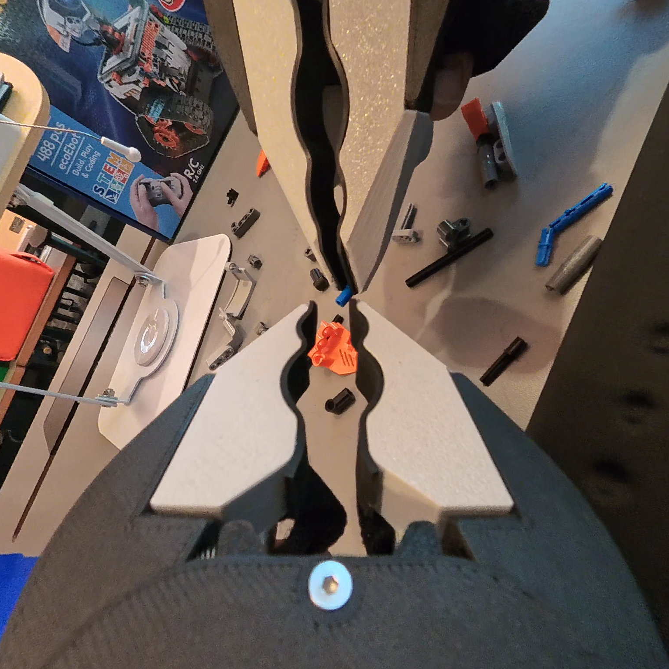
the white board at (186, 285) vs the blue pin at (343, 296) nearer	the blue pin
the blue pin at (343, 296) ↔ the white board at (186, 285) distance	269 mm
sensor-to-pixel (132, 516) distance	61 mm
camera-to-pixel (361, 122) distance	108 mm
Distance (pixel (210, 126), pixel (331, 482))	423 mm
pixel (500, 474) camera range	68 mm
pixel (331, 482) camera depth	181 mm
